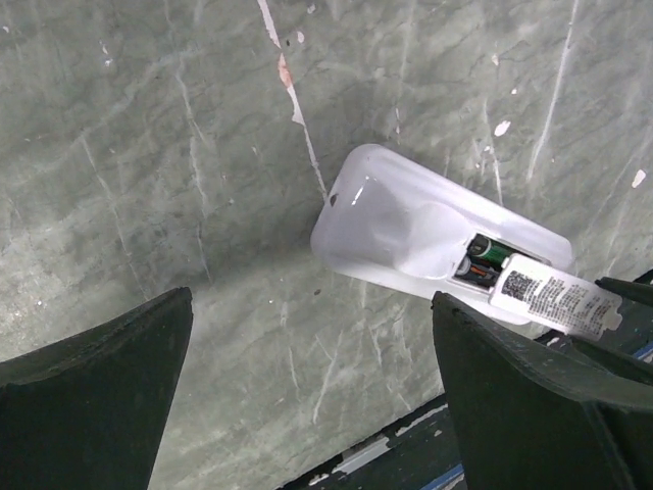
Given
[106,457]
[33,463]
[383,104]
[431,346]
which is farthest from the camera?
[431,346]

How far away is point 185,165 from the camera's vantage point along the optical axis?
0.14 metres

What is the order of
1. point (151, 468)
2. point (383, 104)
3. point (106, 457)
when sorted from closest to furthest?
point (106, 457), point (151, 468), point (383, 104)

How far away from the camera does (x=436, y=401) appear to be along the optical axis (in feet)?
0.80

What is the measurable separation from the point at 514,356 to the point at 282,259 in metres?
0.10

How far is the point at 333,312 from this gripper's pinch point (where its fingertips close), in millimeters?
45

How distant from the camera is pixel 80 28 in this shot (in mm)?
120

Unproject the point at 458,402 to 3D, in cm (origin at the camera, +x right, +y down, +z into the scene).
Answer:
(3.5, 4.2, 11.7)

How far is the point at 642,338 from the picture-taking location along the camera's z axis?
0.993 feet

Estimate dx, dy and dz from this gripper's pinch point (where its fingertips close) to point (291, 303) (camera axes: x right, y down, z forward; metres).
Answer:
(-0.009, 0.006, 0.033)

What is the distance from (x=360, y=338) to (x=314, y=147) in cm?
9.2

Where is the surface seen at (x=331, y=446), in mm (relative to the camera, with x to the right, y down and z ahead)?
(2, 104, 226)

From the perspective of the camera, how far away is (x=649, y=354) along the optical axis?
0.31m

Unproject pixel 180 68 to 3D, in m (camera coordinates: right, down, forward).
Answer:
(-0.044, -0.053, 0.134)

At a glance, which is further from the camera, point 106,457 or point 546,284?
point 546,284

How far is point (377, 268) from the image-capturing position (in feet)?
0.55

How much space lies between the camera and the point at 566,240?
211 mm

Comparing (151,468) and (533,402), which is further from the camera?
(151,468)

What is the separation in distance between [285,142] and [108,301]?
0.08 meters

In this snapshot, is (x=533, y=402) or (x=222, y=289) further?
(x=222, y=289)

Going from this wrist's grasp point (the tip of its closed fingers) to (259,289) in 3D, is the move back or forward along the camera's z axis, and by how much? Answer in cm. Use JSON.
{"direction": "forward", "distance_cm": 2.5}

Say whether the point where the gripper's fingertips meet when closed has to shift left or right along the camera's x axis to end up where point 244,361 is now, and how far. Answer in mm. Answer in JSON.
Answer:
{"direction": "left", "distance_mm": 29}

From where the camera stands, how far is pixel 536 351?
93mm

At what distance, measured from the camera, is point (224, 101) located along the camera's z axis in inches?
5.59

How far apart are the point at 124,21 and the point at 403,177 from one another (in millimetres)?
98

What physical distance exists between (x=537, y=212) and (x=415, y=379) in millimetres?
104

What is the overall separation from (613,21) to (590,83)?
0.084 feet
